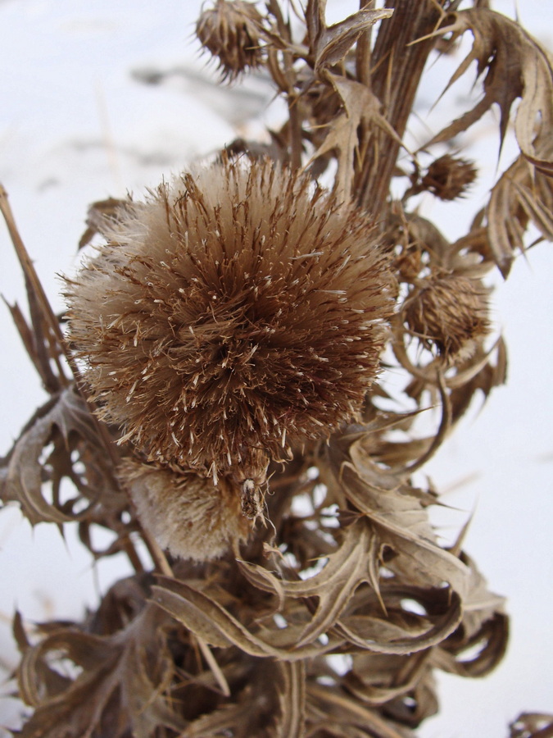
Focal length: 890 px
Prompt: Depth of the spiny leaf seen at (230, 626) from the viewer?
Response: 156 millimetres

